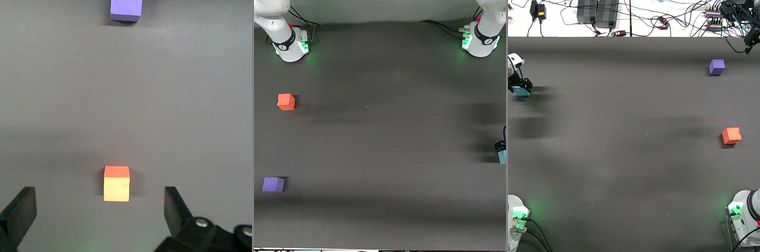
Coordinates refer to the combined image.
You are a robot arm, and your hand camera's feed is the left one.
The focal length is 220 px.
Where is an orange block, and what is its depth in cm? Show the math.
Position in the image: (116, 184)
Opposite edges: (116, 166), (116, 202)
Apparent size = 202 − 166 = 36 px
True size ≈ 8.5 cm
Depth = focal length × true size / apparent size = 220 × 8.5 / 36 = 51.9 cm
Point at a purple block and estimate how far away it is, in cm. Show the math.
Position in the image: (127, 0)
Opposite edges: (111, 0), (142, 2)
Apparent size = √((142 − 111)² + (2 − 0)²) = 31 px
True size ≈ 6.2 cm
Depth = focal length × true size / apparent size = 220 × 6.2 / 31 = 44.0 cm
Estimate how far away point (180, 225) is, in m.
0.11
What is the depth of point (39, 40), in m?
0.51
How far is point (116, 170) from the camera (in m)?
0.55
